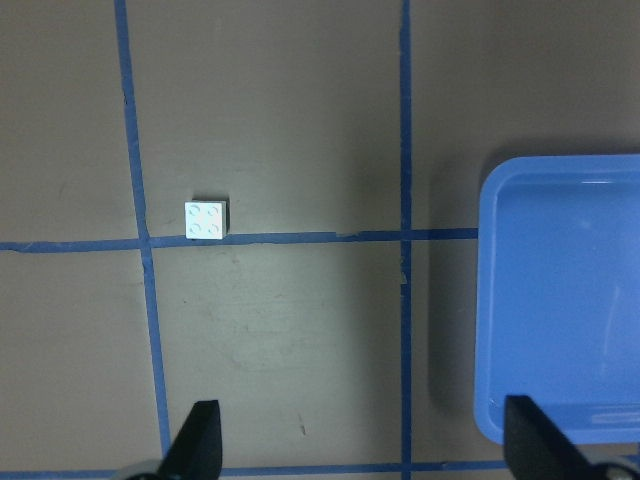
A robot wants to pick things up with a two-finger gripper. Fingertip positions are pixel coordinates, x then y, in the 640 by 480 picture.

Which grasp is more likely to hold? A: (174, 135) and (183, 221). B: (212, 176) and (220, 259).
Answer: B

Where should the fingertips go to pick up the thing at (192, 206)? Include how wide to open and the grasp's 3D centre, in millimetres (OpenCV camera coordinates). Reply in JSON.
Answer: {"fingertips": [[178, 218], [238, 219]], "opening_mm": 55, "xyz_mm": [-103, -21, 420]}

